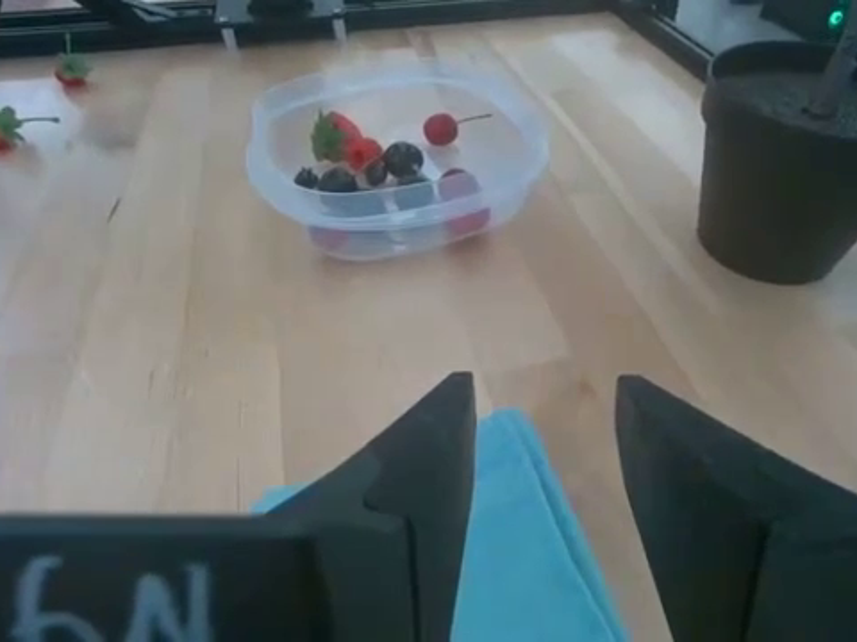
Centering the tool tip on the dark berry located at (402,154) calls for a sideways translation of 69 millimetres left.
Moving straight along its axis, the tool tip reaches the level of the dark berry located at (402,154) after 291 millimetres.
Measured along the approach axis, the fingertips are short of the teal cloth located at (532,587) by 46 millimetres.
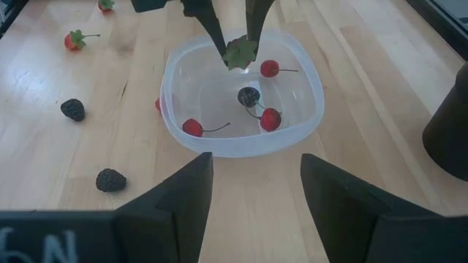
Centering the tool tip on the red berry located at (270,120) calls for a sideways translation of 29 millimetres right.
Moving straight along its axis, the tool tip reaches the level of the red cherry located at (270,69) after 222 millimetres.
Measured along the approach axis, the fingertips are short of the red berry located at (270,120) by 156 millimetres.
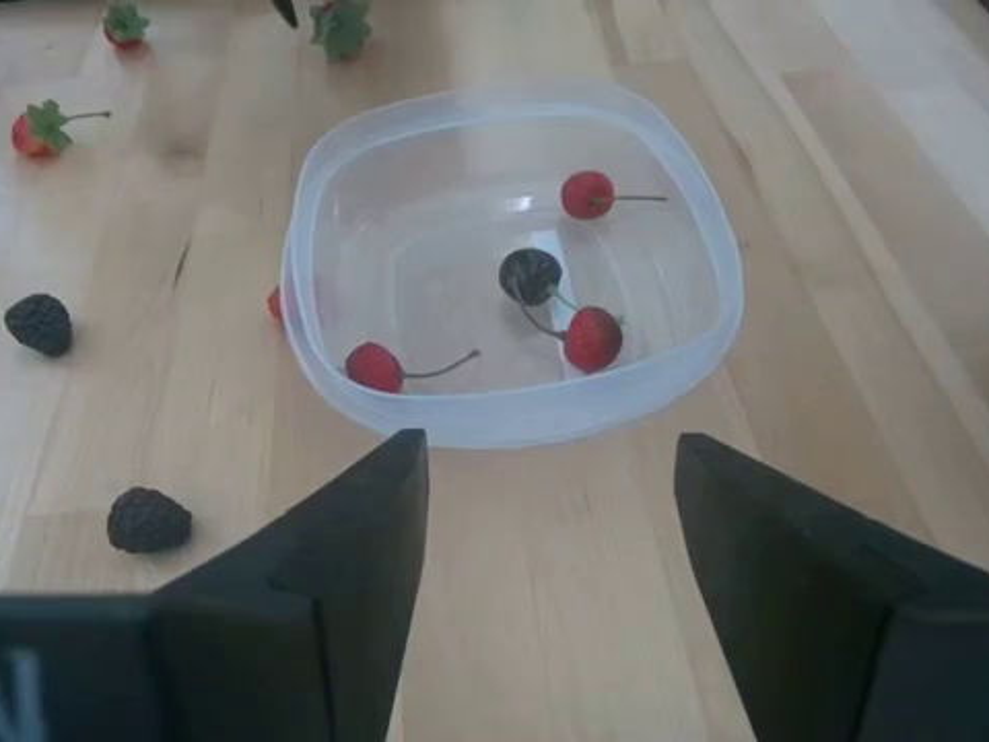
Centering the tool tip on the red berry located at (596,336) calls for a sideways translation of 31 millimetres right.
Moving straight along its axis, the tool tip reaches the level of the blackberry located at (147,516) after 103 millimetres.
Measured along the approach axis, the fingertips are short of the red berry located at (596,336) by 156 millimetres.
